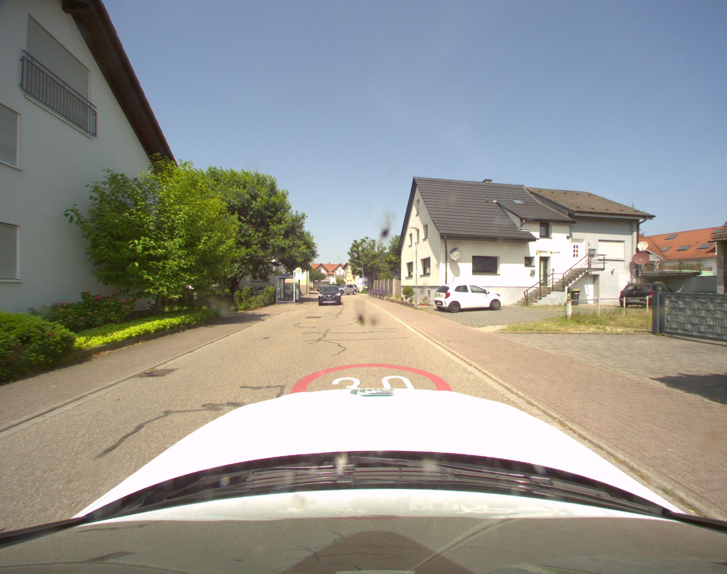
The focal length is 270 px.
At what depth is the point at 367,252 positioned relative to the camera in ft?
160

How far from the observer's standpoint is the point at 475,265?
1780 cm

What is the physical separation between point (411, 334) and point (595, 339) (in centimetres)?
491

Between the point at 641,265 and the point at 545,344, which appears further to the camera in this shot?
the point at 641,265

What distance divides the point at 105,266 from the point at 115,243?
1.72 metres

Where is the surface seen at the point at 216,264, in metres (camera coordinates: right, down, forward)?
(-5.85, -0.81, 10.43)

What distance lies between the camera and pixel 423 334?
8427mm

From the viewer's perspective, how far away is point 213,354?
20.8 ft

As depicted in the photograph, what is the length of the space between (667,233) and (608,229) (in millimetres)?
54352

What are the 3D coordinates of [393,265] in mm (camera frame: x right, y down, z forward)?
(4783, -3756, 53152)

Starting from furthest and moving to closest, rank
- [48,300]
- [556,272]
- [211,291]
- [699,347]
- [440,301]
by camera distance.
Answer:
[556,272] > [440,301] > [211,291] > [48,300] > [699,347]

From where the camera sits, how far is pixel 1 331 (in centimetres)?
445

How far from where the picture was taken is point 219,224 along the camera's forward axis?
34.2 feet

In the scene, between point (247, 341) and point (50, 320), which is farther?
point (247, 341)

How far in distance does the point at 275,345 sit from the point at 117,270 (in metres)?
6.08

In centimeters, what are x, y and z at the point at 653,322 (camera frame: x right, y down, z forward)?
(876, 112, 837)

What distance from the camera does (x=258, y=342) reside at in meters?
7.52

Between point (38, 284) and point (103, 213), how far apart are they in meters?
2.94

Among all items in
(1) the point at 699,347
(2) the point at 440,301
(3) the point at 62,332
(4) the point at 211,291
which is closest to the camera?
(3) the point at 62,332

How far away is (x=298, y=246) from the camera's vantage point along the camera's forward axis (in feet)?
83.6

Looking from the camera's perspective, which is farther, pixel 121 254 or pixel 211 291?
pixel 211 291

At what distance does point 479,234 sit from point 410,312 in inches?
265

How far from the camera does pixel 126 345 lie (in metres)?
6.81
